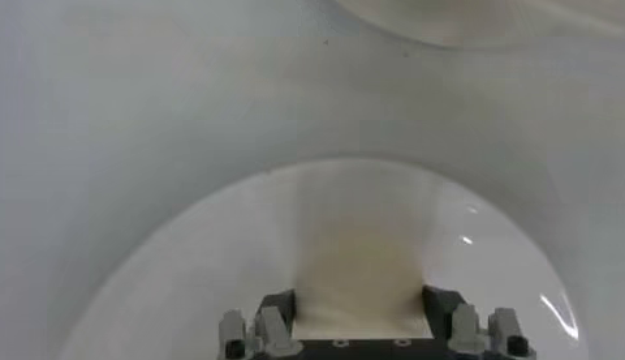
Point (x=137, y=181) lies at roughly 24.0 cm from the camera.
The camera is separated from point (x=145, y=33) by 24.7 cm.
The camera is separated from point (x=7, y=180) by 23.0 cm.
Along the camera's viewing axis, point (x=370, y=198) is 24.2 cm out.
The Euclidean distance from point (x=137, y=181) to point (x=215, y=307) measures 8.0 cm.
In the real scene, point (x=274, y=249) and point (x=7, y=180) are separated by 14.1 cm, point to point.
